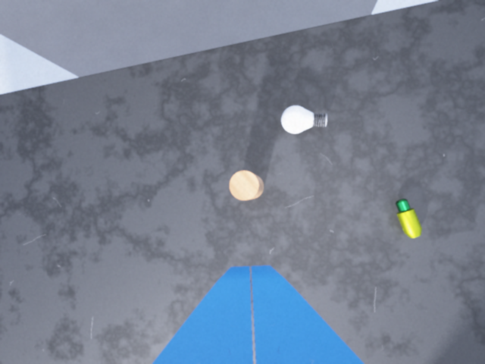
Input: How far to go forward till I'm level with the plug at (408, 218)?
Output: 23.7 centimeters
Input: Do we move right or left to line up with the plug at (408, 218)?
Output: right
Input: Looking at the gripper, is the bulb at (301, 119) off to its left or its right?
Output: right
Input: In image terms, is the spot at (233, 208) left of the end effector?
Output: yes
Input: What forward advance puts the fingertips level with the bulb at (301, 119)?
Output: 27.0 centimeters
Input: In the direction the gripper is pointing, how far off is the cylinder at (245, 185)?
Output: 21.8 centimeters
